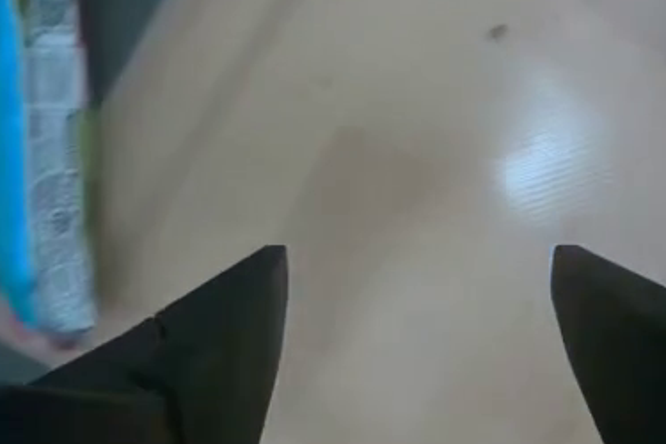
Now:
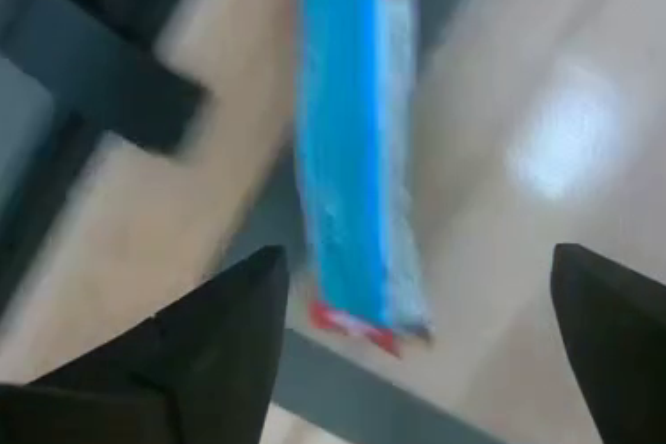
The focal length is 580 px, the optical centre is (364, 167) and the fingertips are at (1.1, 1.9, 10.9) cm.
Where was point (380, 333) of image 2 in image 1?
[64, 342]
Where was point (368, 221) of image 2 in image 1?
[13, 230]
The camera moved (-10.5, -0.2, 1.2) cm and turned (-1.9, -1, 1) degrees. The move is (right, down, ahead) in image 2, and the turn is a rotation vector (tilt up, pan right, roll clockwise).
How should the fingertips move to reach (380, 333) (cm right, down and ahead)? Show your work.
Match in image 1: (64, 342)
Lens distortion: small
Without the rotation = (64, 342) rotated by (1.9, 1, -1) degrees = (82, 325)
Disparity in x = 82 - 380 = -298 px
Pixels from centre = 82 - 364 = -282 px
Depth = (focal length * move right - pixels from centre * move ahead) / disparity = (580 * (-10.5) - (-282) * 1.2) / (-298) = (-6090 - (-338.4)) / (-298) = -5751.6 / (-298) = 19.3 cm
Right of the camera = (x - centre x) * depth / focal length = (380 - 364) * 19.3 / 580 = 0.5 cm
Down from the camera = (y - centre y) * depth / focal length = (333 - 167) * 19.3 / 580 = 5.5 cm
From the fingertips = (right, down, depth) - fingertips = (0.5, 5.5, 19.3) - (1.1, 1.9, 10.9) = (-0.6, 3.6, 8.4) cm
Would closing now pinch that exact spot? no
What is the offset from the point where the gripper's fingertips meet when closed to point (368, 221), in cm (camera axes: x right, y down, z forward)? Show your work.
Match in image 1: (13, 230)
Lens distortion: small
Without the rotation = (13, 230) rotated by (1.9, 1, -1) degrees = (29, 216)
Disparity in x = 29 - 368 = -339 px
Pixels from centre = 29 - 364 = -335 px
Depth = (focal length * move right - pixels from centre * move ahead) / disparity = (580 * (-10.5) - (-335) * 1.2) / (-339) = (-6090 - (-402)) / (-339) = -5688 / (-339) = 16.8 cm
Right of the camera = (x - centre x) * depth / focal length = (368 - 364) * 16.8 / 580 = 0.1 cm
Down from the camera = (y - centre y) * depth / focal length = (221 - 167) * 16.8 / 580 = 1.6 cm
From the fingertips = (right, down, depth) - fingertips = (0.1, 1.6, 16.8) - (1.1, 1.9, 10.9) = (-1.0, -0.3, 5.9) cm
Would closing now pinch that exact spot? no
